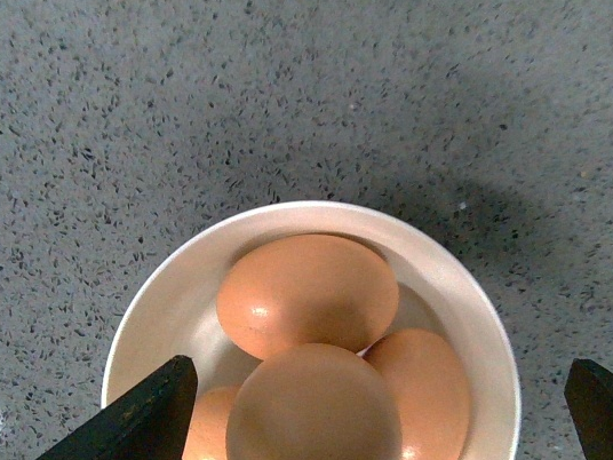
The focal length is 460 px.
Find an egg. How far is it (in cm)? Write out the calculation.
Location: (305, 288)
Endpoints: (216, 301), (398, 288)
Apparent size = sqrt((398 - 216)^2 + (301 - 288)^2) = 182 px
Real size ≈ 5.8 cm
Distance = focal length * real size / apparent size = 460 * 5.8 / 182 = 14.7 cm
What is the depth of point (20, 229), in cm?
17.3
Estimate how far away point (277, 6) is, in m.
0.176
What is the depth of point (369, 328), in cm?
13.9
